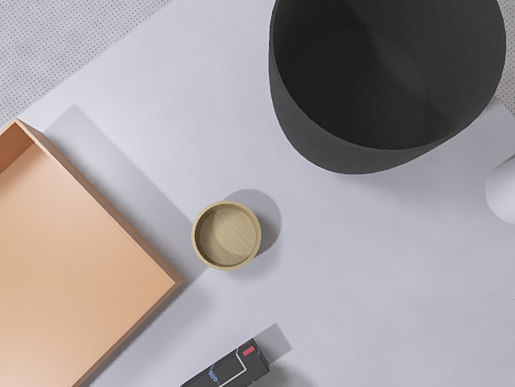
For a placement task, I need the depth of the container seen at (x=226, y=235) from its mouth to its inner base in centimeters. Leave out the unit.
2.2
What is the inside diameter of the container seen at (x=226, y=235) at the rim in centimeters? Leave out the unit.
5.3
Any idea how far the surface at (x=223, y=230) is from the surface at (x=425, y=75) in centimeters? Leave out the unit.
23.1
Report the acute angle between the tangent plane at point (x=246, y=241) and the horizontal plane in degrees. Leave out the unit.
0
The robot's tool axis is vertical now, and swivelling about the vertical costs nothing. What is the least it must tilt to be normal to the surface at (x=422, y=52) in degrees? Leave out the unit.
82
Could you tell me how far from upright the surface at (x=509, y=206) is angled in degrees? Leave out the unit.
2
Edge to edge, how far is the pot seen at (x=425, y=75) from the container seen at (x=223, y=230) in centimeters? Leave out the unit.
6.5
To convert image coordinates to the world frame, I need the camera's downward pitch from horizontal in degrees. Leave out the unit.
82
